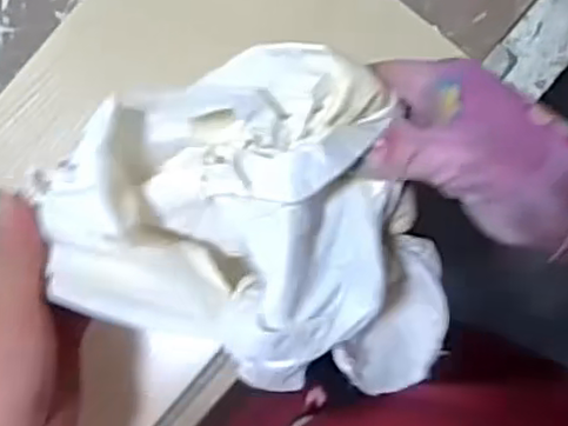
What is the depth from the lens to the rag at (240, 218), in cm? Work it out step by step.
Edges: (45, 260), (440, 258)
True size parallel to the image plane ≈ 17.4 cm
Size in pixels = √((440 - 45)² + (260 - 258)²) = 395 px
Focal length ≈ 780 px
Depth = focal length × true size / size in pixels = 780 × 17.4 / 395 = 34.4 cm
